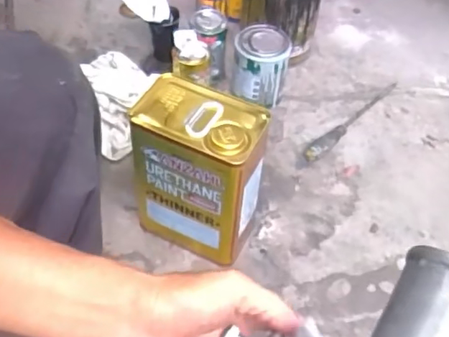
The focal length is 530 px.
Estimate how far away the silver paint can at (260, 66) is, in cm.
103.9
